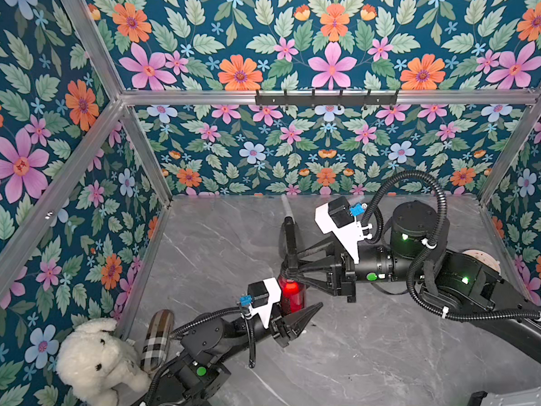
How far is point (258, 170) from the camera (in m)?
1.178
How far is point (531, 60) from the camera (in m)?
0.886
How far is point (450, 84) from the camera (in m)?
0.940
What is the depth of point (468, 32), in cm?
83.7
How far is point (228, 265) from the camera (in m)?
1.053
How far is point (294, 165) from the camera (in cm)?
116.5
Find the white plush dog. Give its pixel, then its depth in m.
(94, 363), 0.677 m
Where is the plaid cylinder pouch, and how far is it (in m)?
(154, 355), 0.835 m
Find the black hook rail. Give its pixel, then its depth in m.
(285, 100), 0.930 m
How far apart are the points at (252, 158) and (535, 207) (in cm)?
90.5
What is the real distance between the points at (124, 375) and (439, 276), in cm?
72.9
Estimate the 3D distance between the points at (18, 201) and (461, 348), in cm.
106.7
